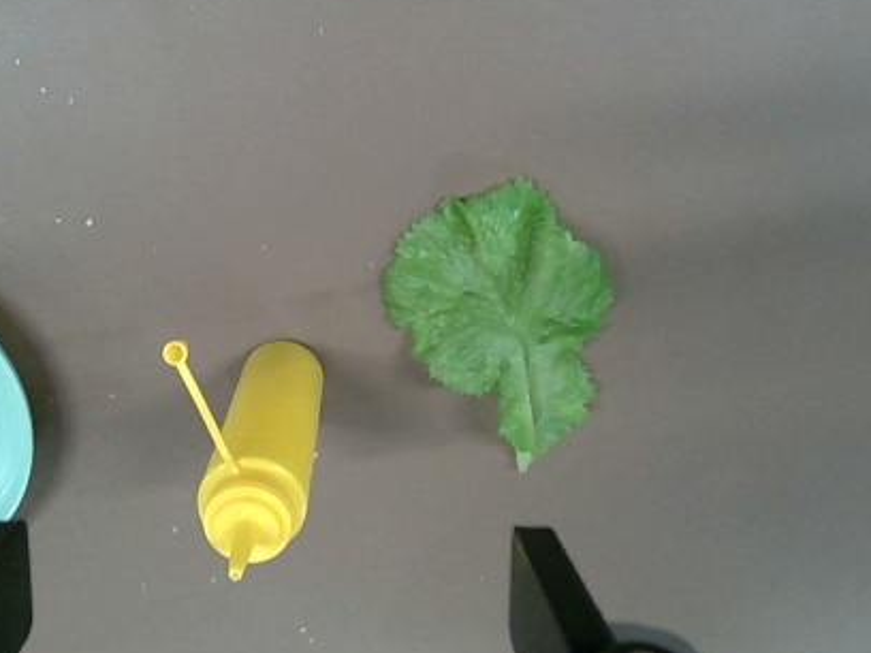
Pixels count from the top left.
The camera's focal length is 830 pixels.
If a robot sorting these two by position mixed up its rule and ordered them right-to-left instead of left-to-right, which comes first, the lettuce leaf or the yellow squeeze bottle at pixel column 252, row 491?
the lettuce leaf
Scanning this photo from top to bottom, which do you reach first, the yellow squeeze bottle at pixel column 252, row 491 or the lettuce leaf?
the lettuce leaf
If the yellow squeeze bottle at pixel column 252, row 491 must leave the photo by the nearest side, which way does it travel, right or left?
left
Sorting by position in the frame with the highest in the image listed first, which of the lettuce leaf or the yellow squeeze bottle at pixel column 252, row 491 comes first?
the lettuce leaf
